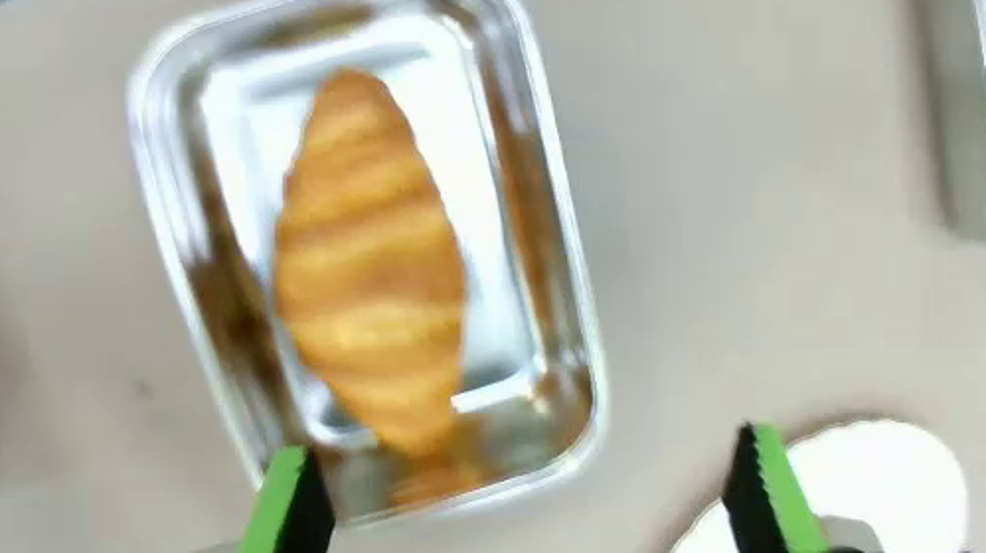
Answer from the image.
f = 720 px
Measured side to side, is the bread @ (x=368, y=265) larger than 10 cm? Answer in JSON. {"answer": false}
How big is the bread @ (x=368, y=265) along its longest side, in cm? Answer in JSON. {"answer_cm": 12.7}
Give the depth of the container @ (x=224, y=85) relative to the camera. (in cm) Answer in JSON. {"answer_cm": 24.5}
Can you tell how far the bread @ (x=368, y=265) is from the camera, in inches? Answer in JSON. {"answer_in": 9.2}
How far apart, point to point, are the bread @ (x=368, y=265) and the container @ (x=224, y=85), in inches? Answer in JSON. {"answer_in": 3.4}
